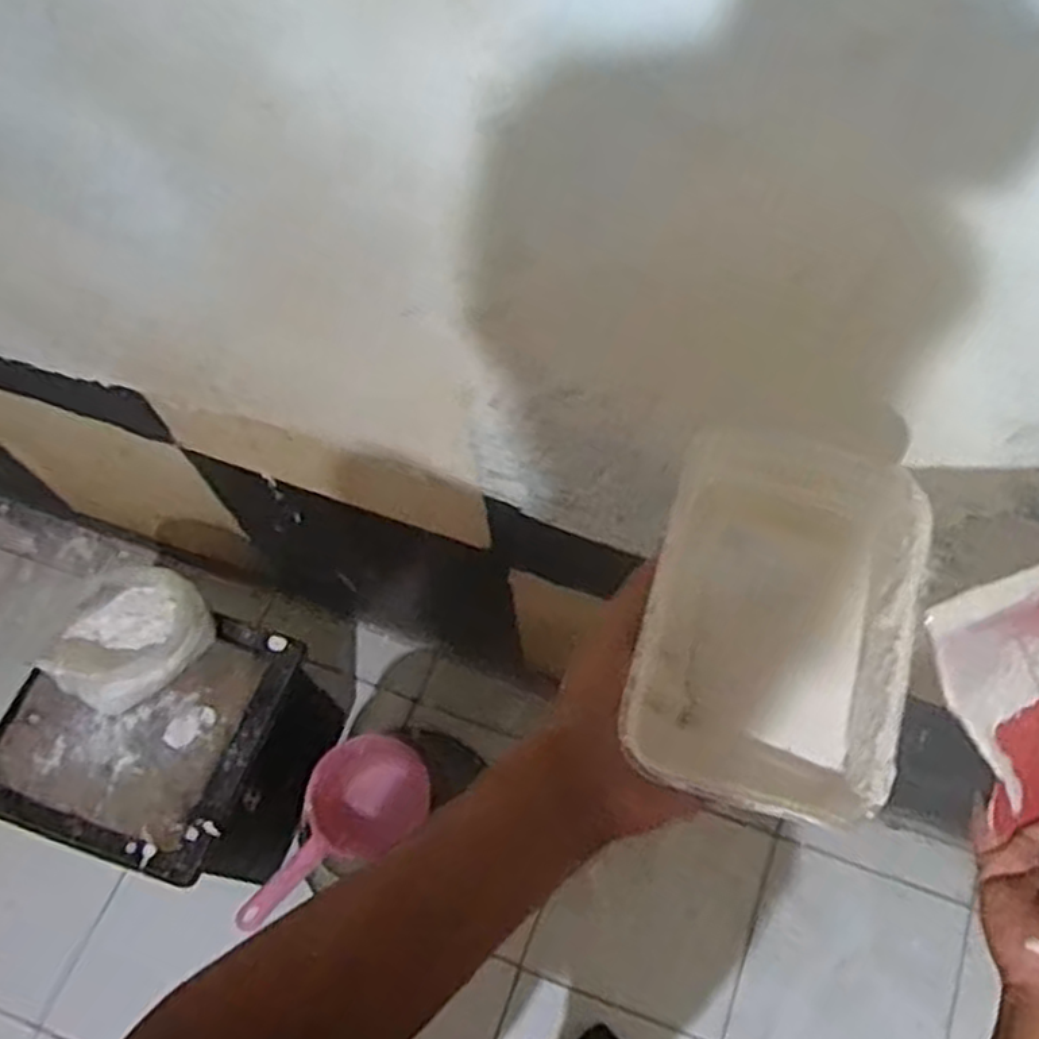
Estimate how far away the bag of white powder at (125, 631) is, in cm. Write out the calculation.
Endpoints: (186, 578), (74, 697)
Actual size ~ 19.0 cm
Apparent size = sqrt((186 - 74)**2 + (697 - 578)**2) = 163 px
Focal length ~ 930 px
Distance = focal length * actual size / apparent size = 930 * 19.0 / 163 = 108.4 cm
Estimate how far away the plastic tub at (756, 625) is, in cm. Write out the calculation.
Endpoints: (807, 436), (743, 810)
Actual size ~ 18.1 cm
Apparent size = sqrt((807 - 743)**2 + (810 - 436)**2) = 379 px
Distance = focal length * actual size / apparent size = 930 * 18.1 / 379 = 44.4 cm
